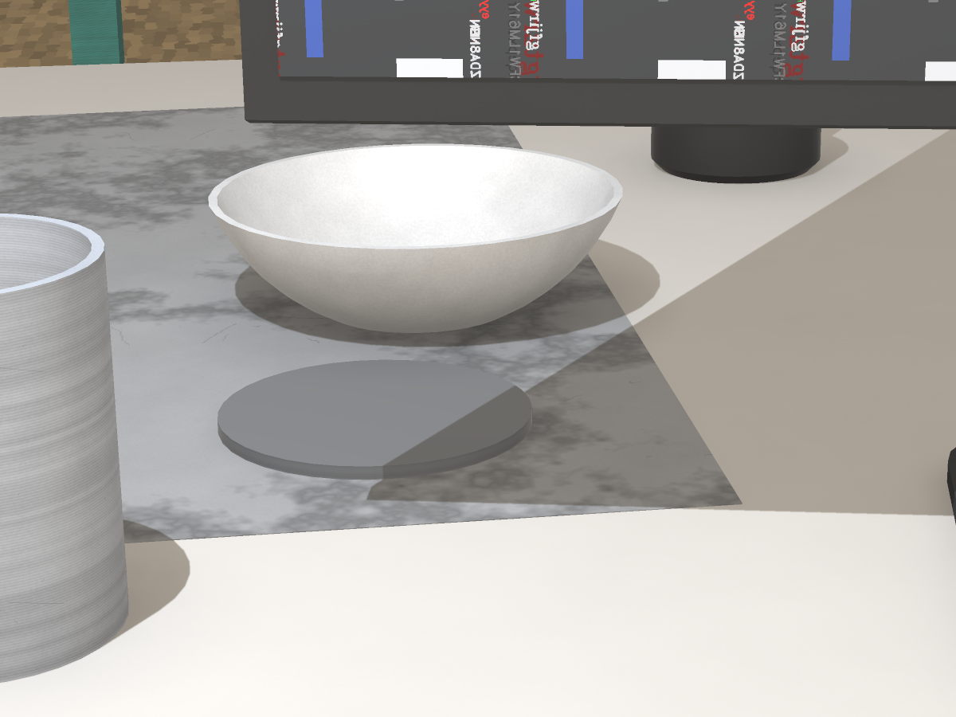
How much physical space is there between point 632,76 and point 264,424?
19.1 cm

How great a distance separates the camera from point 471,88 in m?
0.581

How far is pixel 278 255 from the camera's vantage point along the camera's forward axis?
2.555ft

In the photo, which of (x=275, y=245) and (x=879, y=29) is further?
(x=275, y=245)

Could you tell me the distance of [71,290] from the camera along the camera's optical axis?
21.62 inches

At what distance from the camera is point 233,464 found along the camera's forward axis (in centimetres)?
69.4

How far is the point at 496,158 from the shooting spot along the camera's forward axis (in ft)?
2.897

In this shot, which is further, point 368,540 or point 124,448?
point 124,448

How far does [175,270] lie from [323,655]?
334 millimetres

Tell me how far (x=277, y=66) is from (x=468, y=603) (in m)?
0.140

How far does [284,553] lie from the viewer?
0.632 metres

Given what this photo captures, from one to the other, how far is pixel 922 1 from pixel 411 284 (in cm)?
24.9

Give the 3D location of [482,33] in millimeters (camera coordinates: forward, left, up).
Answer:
(576, -1, 77)

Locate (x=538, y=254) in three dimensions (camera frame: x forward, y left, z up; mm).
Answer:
(777, -19, 33)

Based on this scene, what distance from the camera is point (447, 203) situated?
34.81 inches

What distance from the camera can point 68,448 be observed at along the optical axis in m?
0.557

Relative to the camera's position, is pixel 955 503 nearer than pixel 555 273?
Yes
